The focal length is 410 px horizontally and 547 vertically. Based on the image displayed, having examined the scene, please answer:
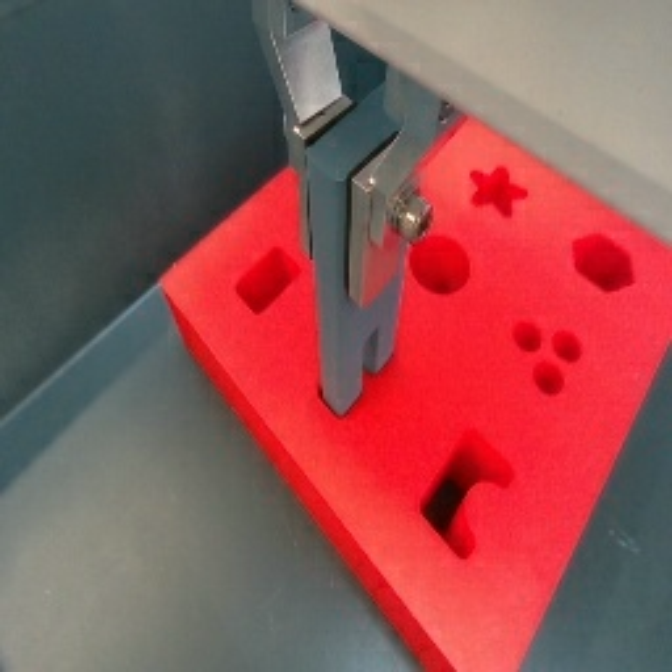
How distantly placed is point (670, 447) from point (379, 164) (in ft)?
0.795

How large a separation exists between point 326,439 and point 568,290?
0.153m

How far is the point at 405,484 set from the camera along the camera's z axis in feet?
0.613

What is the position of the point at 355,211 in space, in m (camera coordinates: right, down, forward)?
(0.008, -0.029, 0.125)

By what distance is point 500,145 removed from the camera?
0.950ft

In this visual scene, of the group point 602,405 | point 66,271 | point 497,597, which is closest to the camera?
point 497,597

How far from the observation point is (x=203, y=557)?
0.731 ft

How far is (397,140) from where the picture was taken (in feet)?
0.387

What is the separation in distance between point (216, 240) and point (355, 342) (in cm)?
12.4

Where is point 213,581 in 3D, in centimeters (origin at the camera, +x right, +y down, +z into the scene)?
(-6.1, 9.8, 21.7)

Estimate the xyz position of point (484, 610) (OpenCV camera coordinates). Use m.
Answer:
(0.063, 0.083, 0.163)

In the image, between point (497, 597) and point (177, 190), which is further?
point (177, 190)

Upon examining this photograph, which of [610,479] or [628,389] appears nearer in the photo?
[628,389]

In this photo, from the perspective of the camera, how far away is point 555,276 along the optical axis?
0.775 ft

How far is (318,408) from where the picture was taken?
20.5cm

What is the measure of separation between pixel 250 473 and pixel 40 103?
195mm

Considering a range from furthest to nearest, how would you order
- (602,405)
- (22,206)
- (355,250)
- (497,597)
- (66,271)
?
(66,271), (22,206), (602,405), (497,597), (355,250)

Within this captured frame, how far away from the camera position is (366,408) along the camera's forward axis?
8.04 inches

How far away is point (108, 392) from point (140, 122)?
13.4cm

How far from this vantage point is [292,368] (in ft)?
0.707

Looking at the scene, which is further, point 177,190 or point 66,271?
point 177,190

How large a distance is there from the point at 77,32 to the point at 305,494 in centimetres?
22.9

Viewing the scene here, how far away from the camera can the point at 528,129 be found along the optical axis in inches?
2.68
